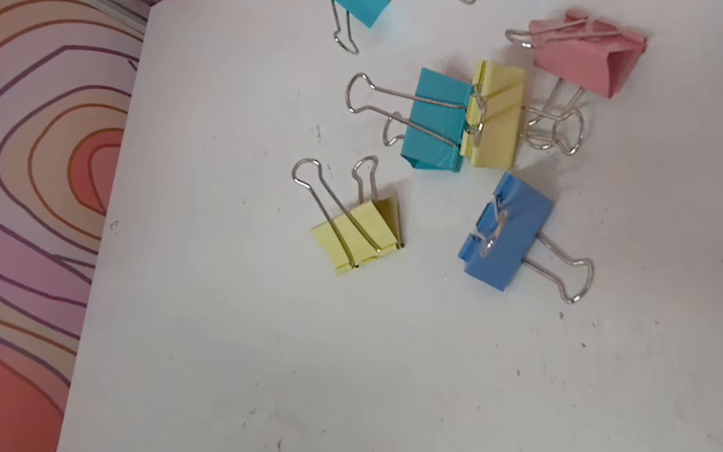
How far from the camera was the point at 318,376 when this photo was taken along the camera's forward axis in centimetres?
35.7

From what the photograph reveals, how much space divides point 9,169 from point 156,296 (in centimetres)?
22.4

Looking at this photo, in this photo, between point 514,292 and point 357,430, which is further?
point 357,430

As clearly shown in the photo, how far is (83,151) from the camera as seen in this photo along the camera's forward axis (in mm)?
671

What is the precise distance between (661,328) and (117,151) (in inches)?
25.13

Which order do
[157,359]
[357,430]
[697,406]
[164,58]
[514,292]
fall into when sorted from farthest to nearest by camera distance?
[164,58] → [157,359] → [357,430] → [514,292] → [697,406]

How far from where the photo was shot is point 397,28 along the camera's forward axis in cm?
38.6

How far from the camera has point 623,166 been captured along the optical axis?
0.793 ft

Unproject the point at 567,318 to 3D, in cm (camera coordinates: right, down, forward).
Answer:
(9.9, 4.2, 24.6)

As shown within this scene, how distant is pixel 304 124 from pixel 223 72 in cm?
14.3

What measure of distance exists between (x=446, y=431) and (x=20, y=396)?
0.49 m

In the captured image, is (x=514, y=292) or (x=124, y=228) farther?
(x=124, y=228)

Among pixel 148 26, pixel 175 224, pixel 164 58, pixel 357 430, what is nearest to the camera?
pixel 357 430

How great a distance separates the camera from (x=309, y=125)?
0.43m

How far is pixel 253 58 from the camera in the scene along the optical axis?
50.8cm

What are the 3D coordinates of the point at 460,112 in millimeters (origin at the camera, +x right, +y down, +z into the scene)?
(60, -63, 316)

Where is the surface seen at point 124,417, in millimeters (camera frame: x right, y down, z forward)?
(-185, 148, 504)

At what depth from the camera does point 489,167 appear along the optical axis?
0.934ft

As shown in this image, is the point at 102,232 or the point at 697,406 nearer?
the point at 697,406

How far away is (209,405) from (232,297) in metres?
0.07

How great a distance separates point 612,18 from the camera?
0.866ft

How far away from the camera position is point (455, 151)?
31.2 cm

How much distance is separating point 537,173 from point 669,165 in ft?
0.23
